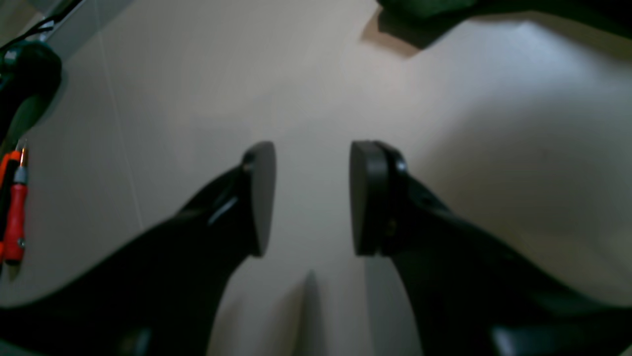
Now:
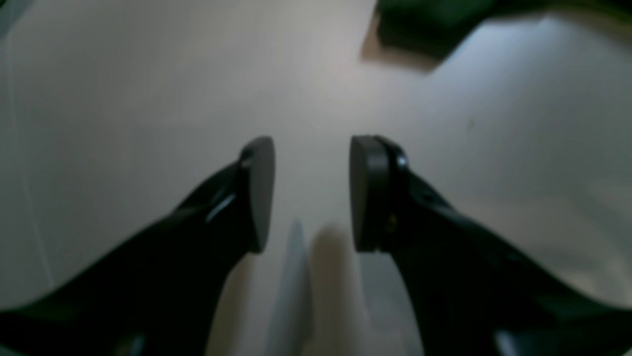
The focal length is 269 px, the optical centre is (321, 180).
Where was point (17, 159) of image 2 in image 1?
[121, 150]
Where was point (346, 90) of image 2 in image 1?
[416, 108]
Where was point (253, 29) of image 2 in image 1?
[328, 46]
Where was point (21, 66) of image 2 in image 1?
[126, 70]
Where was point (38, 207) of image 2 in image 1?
[137, 192]
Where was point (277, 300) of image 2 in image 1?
[337, 299]
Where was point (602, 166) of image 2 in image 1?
out of view
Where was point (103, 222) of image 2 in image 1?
hidden
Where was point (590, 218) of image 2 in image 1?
out of view
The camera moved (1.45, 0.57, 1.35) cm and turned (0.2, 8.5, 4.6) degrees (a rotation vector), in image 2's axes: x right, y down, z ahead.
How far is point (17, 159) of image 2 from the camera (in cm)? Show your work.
Same point in image 1: (121, 150)
Lens distortion: too large to triangulate
Estimated depth ≈ 20.6 cm
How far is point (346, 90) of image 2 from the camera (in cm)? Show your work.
Same point in image 1: (416, 108)
Lens distortion: small
Without the rotation = (416, 108) rotated by (-0.2, -8.5, -4.6) degrees = (367, 106)
Disparity in x = 367 - 346 = 21 px
Pixels from centre = 367 - 321 = 46 px
Depth = (focal length * move right - pixels from centre * move ahead) / disparity = (269 * 1.45 - 46 * 1.35) / 21 = (390.05 - 62.1) / 21 = 327.95 / 21 = 15.6 cm
